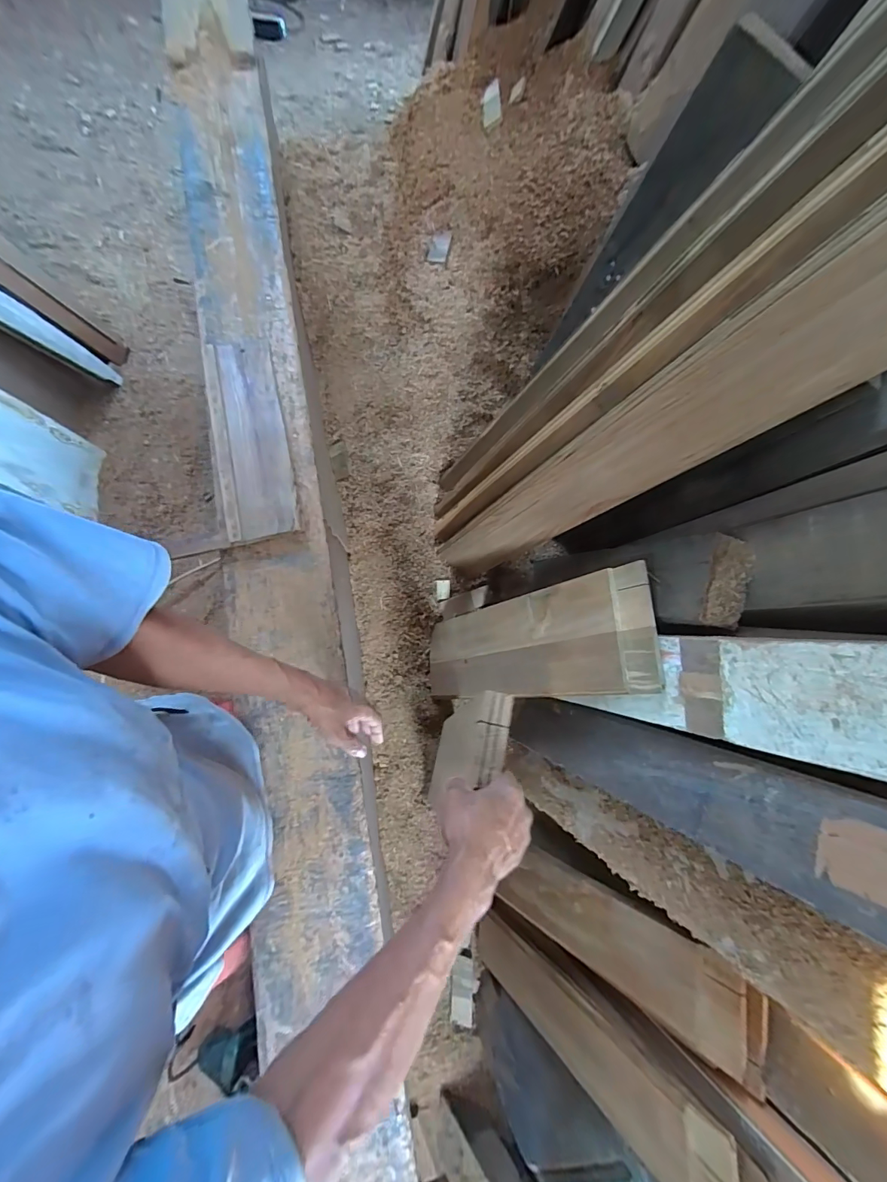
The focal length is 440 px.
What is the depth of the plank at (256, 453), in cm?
78.2
